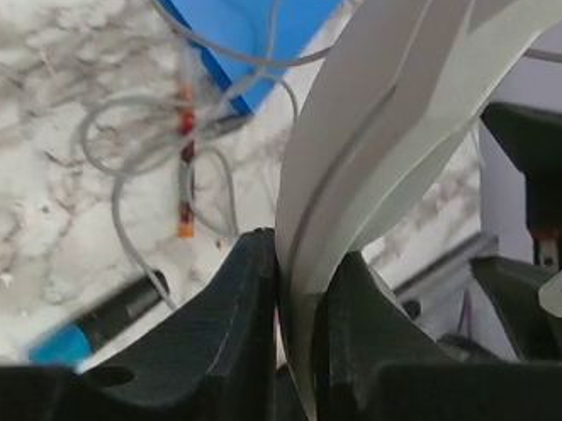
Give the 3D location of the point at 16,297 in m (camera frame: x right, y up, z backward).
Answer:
(-0.164, -0.054, -0.432)

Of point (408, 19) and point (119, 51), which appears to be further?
point (119, 51)

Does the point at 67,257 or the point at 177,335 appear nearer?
the point at 177,335

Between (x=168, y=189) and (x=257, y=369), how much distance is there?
423 millimetres

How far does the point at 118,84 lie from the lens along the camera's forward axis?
1.504ft

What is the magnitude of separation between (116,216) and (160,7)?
0.491 feet

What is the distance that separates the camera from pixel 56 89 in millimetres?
427

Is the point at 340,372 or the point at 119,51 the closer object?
the point at 340,372

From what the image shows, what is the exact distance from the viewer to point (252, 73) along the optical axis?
520mm

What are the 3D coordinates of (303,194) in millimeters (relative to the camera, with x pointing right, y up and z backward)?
(4, 3, -111)

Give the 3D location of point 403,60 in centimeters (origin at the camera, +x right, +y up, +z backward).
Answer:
(1.7, 2.1, -9.3)

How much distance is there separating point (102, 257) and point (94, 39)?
0.148 m

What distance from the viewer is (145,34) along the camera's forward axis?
0.466m

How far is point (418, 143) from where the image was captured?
0.095 metres

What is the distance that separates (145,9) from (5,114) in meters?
0.122

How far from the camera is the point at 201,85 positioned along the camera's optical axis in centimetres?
50.9

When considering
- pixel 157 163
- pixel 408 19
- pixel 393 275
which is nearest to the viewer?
pixel 408 19

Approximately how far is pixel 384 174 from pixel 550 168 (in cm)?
31.9

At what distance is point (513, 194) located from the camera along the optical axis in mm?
878

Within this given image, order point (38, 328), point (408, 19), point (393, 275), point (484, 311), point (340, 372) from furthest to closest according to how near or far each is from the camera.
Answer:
point (484, 311) > point (393, 275) > point (38, 328) > point (408, 19) > point (340, 372)

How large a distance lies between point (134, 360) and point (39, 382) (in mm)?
46

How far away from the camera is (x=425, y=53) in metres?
0.090

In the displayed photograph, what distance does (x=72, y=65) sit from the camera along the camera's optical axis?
431 mm
